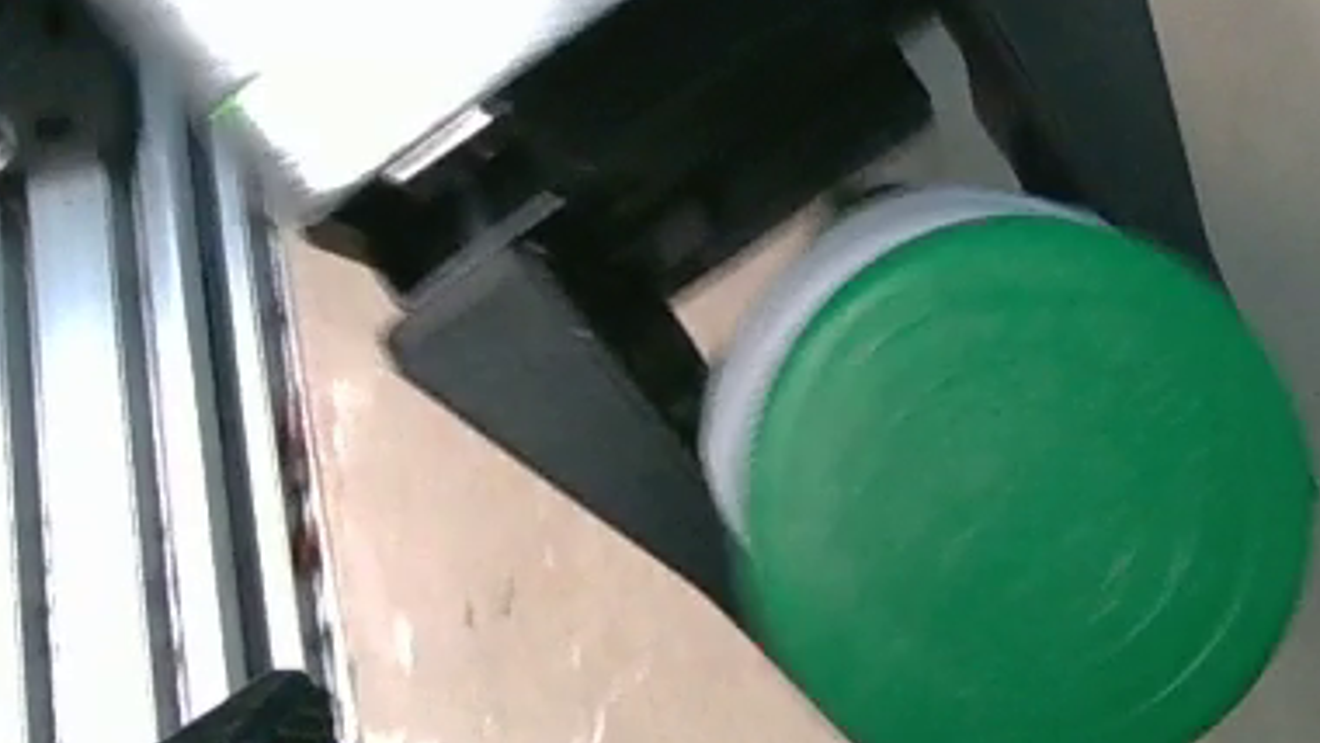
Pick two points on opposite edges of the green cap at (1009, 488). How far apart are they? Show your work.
Physical size ≈ 3.9 cm
Edges: (797, 682), (1224, 294)
Size in the image = sqrt((1224 - 797)^2 + (682 - 294)^2) = 577 px
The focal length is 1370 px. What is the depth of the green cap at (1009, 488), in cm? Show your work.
Distance = focal length * physical size / size in the image = 1370 * 3.9 / 577 = 9.3 cm
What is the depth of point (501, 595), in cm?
33.0
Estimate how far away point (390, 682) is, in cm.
32.2
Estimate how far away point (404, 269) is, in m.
0.165
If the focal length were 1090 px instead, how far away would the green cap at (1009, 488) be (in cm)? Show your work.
Distance = focal length * physical size / size in the image = 1090 * 3.9 / 577 = 7.4 cm
